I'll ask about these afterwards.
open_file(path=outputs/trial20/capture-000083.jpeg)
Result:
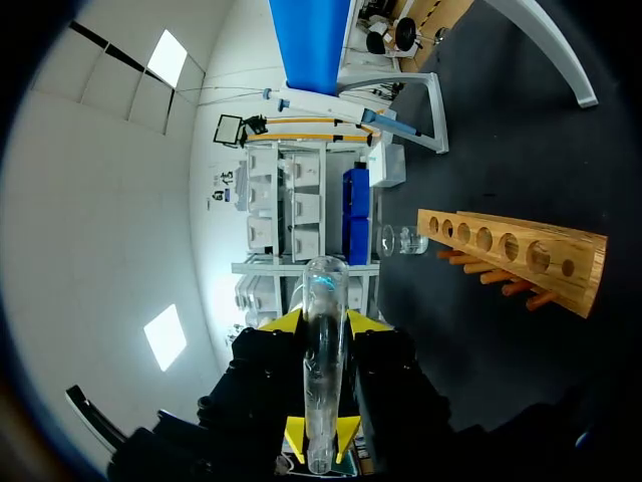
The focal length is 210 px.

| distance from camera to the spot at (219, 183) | 2.3 m |
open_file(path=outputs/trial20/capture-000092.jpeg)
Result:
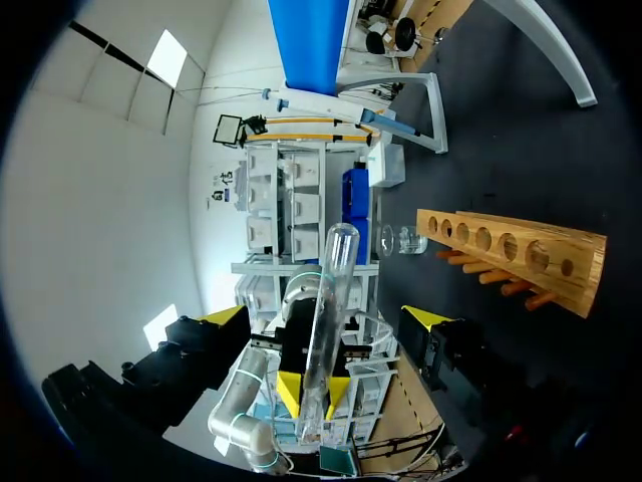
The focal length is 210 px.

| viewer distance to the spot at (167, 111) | 1.5 m |
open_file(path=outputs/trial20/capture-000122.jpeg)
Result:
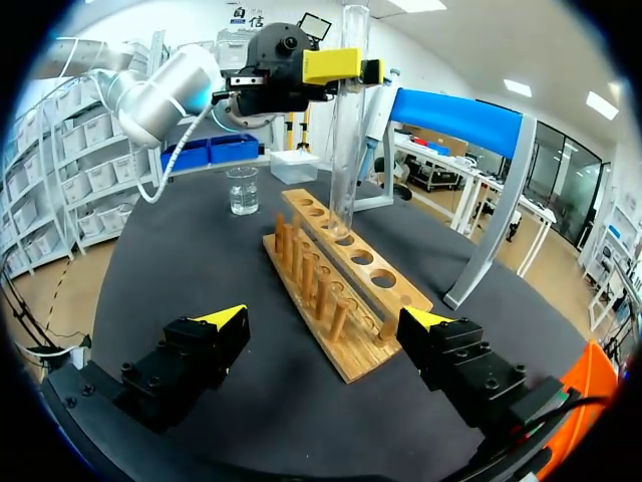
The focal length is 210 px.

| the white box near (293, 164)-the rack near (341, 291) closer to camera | the rack |
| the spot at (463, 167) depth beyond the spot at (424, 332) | 1.3 m |
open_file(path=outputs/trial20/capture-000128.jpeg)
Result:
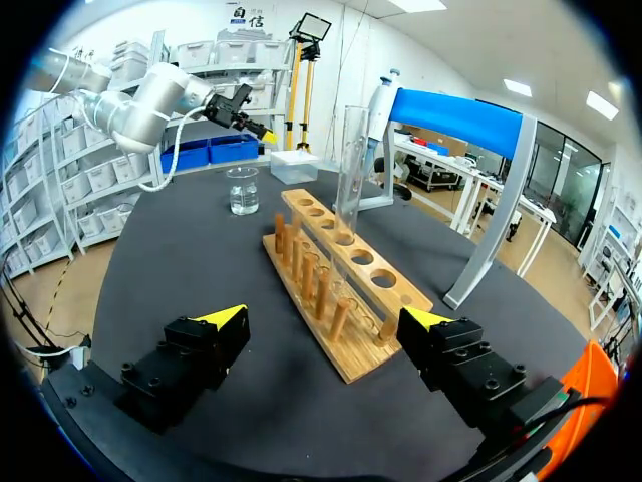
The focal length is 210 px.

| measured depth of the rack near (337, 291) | 0.2 m |
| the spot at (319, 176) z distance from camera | 0.6 m |
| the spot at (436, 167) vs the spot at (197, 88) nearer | the spot at (197, 88) |
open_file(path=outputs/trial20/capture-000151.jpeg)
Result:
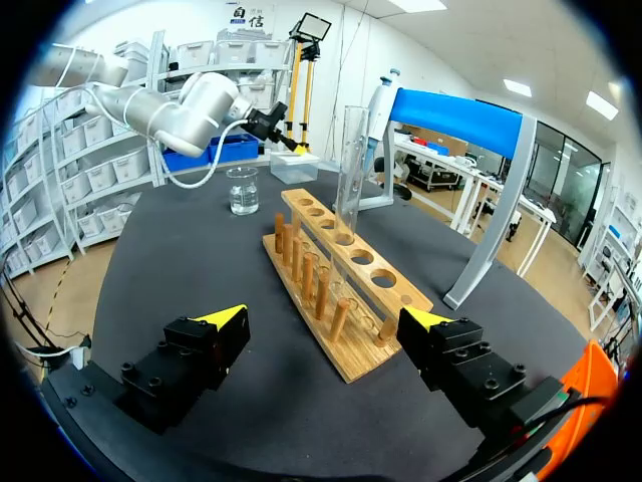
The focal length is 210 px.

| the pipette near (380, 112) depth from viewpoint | 0.3 m |
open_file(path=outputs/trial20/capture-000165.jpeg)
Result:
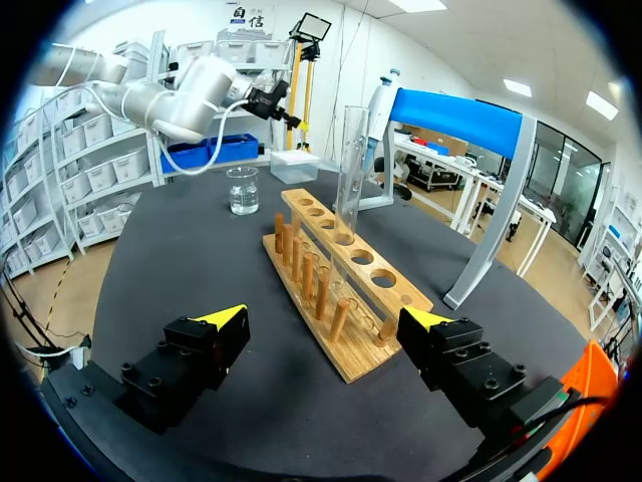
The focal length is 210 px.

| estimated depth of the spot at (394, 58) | 2.3 m |
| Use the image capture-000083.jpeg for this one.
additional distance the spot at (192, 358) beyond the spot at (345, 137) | 0.4 m |
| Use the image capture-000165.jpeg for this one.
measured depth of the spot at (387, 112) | 0.3 m |
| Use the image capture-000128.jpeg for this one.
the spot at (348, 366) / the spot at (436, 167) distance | 3.4 m |
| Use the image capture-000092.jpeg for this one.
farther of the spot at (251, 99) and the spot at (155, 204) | the spot at (251, 99) |
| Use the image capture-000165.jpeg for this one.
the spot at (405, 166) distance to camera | 2.9 m |
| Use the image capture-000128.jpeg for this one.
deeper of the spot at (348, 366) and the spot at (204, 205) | the spot at (204, 205) |
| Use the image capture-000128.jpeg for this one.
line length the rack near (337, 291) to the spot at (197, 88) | 0.5 m |
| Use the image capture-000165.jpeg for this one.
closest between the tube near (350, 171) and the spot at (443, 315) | the tube near (350, 171) |
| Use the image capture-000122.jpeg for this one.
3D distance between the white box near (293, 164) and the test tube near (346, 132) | 0.4 m |
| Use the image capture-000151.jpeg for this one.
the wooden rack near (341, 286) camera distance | 0.2 m |
